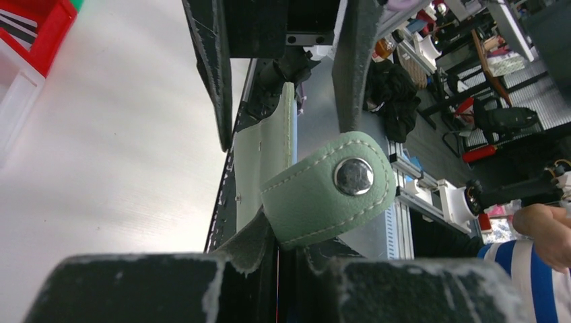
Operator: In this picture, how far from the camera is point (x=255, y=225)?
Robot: around 10.0 centimeters
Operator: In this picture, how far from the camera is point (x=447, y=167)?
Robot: around 354.2 centimeters
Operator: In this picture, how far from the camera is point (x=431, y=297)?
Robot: around 3.1 centimeters
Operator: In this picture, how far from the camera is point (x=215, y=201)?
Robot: around 47.8 centimeters
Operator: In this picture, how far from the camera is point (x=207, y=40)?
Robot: around 14.2 centimeters
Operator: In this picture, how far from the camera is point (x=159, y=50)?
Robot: around 50.8 centimeters
